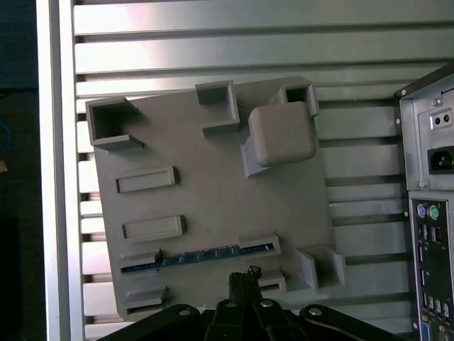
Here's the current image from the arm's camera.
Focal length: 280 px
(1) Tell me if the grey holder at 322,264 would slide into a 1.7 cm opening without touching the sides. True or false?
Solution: false
